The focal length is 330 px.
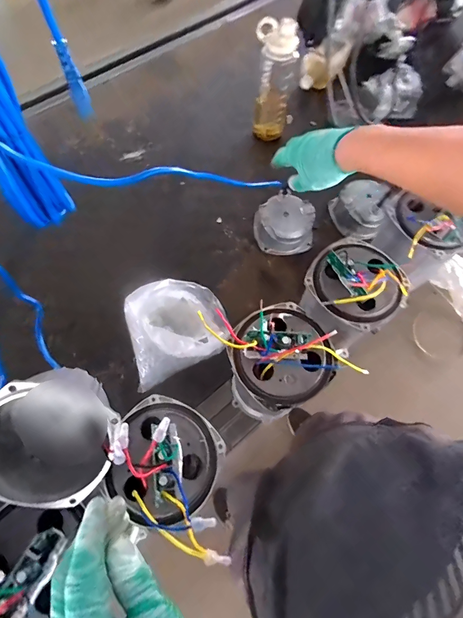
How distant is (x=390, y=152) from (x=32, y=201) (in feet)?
1.370

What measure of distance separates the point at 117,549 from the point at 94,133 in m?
1.008

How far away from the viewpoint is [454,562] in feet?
0.640

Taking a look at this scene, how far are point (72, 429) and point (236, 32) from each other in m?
1.132

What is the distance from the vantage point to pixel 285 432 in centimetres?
134.1

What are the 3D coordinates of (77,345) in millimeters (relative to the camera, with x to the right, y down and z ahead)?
(-337, 81, 719)

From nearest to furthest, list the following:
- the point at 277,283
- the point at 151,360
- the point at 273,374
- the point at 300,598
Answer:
1. the point at 300,598
2. the point at 273,374
3. the point at 151,360
4. the point at 277,283

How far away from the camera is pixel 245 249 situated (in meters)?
0.778

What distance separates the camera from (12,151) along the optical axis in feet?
1.031

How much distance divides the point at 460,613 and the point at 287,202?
0.690 metres

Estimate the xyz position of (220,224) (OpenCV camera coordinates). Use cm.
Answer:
(-2.8, -20.6, 80.1)

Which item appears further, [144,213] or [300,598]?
[144,213]

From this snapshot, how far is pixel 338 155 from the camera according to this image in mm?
443

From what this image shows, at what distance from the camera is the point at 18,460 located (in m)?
0.374

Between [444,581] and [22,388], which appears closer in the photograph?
[444,581]

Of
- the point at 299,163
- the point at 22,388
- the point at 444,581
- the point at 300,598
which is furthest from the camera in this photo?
the point at 299,163

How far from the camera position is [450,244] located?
0.494 metres

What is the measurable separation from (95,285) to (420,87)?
103.5cm

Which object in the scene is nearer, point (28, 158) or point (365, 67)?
point (28, 158)

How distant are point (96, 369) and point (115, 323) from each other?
0.611 feet

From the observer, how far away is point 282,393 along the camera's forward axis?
417 millimetres

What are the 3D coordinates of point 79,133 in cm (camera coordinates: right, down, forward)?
(-42.5, -49.0, 91.7)

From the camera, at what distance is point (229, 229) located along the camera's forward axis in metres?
0.799
